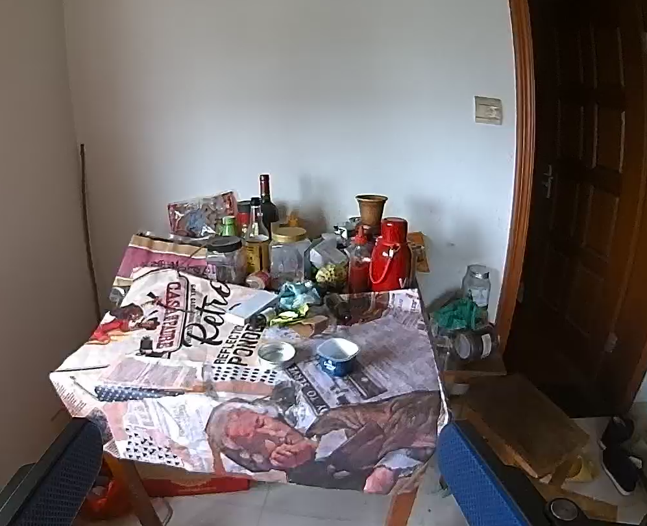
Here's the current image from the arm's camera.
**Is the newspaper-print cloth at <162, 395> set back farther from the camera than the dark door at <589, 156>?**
Nope

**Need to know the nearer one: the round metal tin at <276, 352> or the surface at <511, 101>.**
The round metal tin at <276, 352> is nearer the lens.

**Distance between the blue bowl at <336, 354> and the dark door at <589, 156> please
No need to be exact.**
roughly 176 cm

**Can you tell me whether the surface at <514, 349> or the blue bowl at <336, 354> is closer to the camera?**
The blue bowl at <336, 354>, it seems.

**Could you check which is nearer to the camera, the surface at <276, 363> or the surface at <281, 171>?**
Going with the surface at <276, 363>.

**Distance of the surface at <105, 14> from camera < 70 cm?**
Nope

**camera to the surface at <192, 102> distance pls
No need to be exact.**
Looks like 119 cm.

